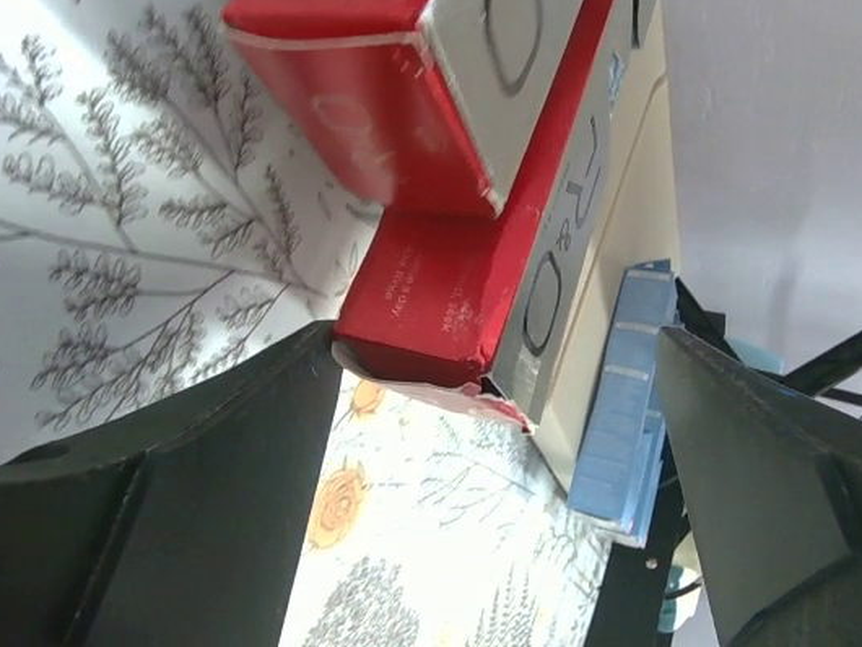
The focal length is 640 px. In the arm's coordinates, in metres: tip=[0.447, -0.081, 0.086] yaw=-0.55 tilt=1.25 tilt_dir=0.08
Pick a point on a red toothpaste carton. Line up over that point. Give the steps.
Red toothpaste carton: at (409, 0)
Spot straight below the gripper: (496, 339)
Gap right in the image ≈ -0.042 m
Gap up in the image ≈ 0.069 m
Image right, in the arm's axes = (cos(yaw), sin(yaw)) = (cos(-0.55), sin(-0.55)) = (0.853, -0.523)
Image up, in the arm's axes = (-sin(yaw), cos(yaw)) = (0.523, 0.853)
Move = gap right · image right + gap up · image up = -0.042 · (0.853, -0.523) + 0.069 · (0.523, 0.853) = (0.000, 0.081) m
Target = tip + move = (0.447, -0.081) + (0.000, 0.081) = (0.447, 0.000) m
Distance to move = √(0.000² + 0.081²) = 0.081 m
Already lined up (within 0.02 m)? 0.081 ≥ 0.02, so no
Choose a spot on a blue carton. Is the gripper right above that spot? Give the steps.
Blue carton: at (615, 483)
Spot straight below the gripper: (496, 339)
Gap right in the image ≈ 0.180 m
Gap up in the image ≈ -0.159 m
Image right, in the arm's axes = (cos(yaw), sin(yaw)) = (cos(-0.55), sin(-0.55)) = (0.853, -0.523)
Image up, in the arm's axes = (-sin(yaw), cos(yaw)) = (0.523, 0.853)
Move = gap right · image right + gap up · image up = 0.180 · (0.853, -0.523) + (-0.159) · (0.523, 0.853) = (0.070, -0.230) m
Target = tip + move = (0.447, -0.081) + (0.070, -0.230) = (0.517, -0.311) m
Distance to move = √(0.070² + (-0.230)²) = 0.240 m
Lined up (within 0.02 m)? 0.240 ≥ 0.02, so no
